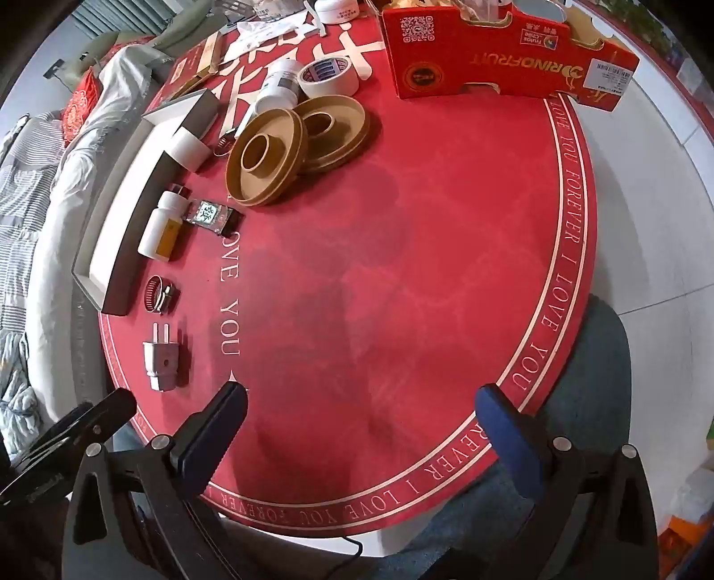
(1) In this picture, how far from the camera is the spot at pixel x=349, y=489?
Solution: approx. 15.3 centimeters
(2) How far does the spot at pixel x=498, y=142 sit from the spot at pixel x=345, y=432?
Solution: approx. 23.4 centimeters
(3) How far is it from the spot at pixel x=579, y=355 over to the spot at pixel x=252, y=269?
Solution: approx. 23.5 centimeters
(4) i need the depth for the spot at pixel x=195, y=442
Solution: approx. 6.8 centimeters
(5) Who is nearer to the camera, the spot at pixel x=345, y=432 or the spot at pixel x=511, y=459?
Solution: the spot at pixel x=511, y=459
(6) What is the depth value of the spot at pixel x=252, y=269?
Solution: approx. 19.2 centimeters
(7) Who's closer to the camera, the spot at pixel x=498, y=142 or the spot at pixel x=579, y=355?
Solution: the spot at pixel x=579, y=355
